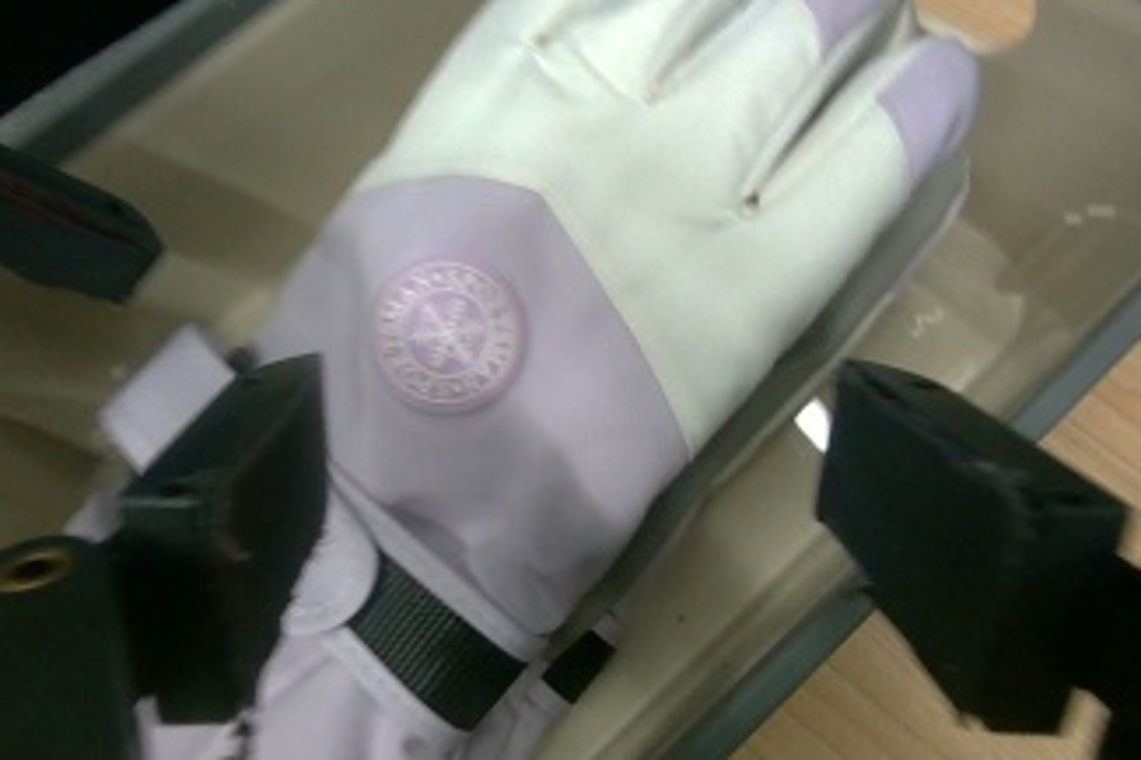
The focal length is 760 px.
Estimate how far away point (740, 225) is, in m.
0.144
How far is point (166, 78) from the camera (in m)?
0.190
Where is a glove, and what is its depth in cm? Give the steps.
Position in the image: (631, 190)
Edge pixels: (349, 196), (680, 466)
Apparent span = √((680 − 349)² + (466 − 196)²) = 427 px
True span ≈ 9.0 cm
Distance from the camera = focal length × true span ÷ apparent span = 760 × 9.0 ÷ 427 = 16.0 cm
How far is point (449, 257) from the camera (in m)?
0.149
